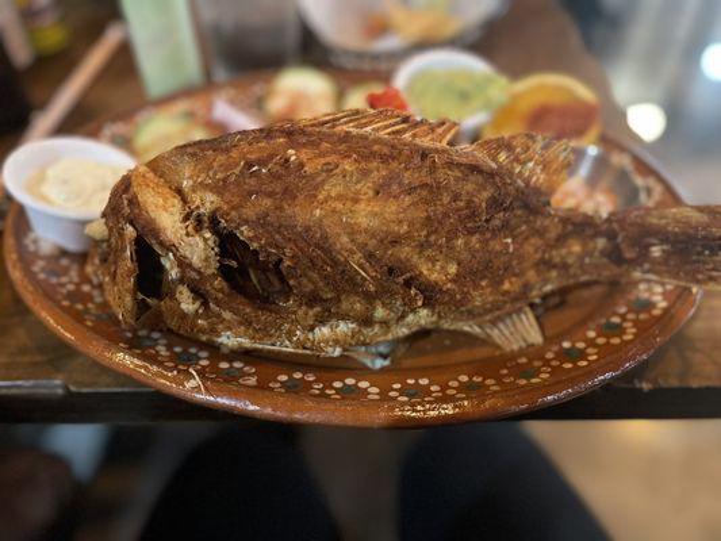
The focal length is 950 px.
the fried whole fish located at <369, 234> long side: 29.0 centimeters
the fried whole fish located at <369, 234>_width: 10.7 centimeters
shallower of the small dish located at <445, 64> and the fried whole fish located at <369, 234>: The fried whole fish
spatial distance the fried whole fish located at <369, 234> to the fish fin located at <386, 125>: 5.3 centimeters
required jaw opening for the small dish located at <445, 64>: 6.9 centimeters
